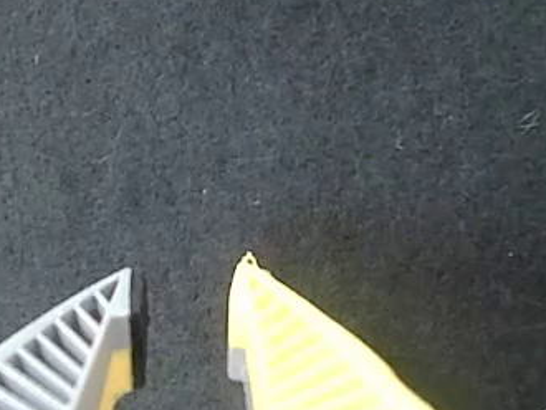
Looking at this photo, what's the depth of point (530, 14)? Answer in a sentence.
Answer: In camera coordinates, point (530, 14) has a depth of 15.6cm.
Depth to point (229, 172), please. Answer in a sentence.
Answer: The distance between the lens and point (229, 172) is 16.5cm.
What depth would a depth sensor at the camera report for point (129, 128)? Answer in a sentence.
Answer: From the viewpoint of this photo, point (129, 128) is 17.2cm away.
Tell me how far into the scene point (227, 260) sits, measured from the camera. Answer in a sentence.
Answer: By my estimate, point (227, 260) is 16.1cm from the camera.
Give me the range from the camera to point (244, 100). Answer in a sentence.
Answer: Point (244, 100) is at a depth of 16.7cm.
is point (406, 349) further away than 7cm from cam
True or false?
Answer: True.
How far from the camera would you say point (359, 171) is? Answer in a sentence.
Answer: Point (359, 171) appears at a camera distance of 15.8cm.
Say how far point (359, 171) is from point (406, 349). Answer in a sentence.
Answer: A string stretched from point (359, 171) to point (406, 349) would measure 3.6cm.
